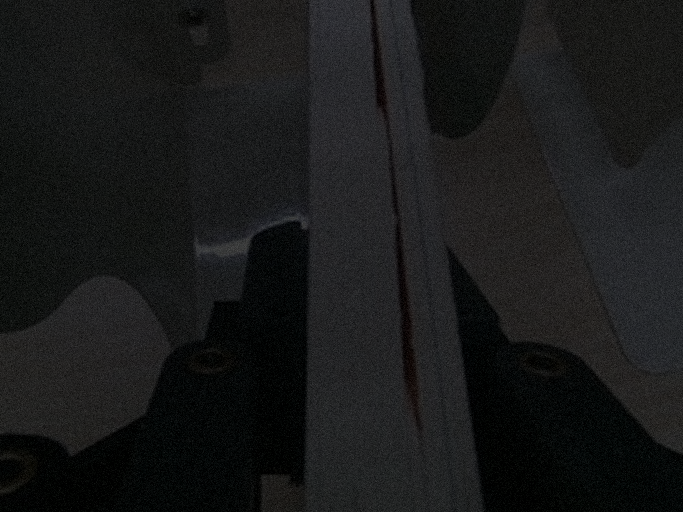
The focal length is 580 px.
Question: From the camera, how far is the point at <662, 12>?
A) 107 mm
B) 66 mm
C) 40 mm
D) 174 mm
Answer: D

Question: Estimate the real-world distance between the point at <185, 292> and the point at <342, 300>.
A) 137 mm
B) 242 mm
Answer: A

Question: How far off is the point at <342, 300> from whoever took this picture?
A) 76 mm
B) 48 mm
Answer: A

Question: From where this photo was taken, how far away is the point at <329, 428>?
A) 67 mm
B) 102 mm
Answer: A

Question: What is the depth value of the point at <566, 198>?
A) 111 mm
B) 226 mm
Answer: B

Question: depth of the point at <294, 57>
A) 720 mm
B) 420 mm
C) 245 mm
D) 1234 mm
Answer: C

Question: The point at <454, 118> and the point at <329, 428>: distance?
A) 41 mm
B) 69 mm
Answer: B

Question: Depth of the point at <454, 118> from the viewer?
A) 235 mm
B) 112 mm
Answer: B

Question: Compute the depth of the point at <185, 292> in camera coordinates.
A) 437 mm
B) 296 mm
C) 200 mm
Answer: C

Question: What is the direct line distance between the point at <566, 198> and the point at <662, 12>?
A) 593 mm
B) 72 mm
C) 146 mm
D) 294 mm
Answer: B

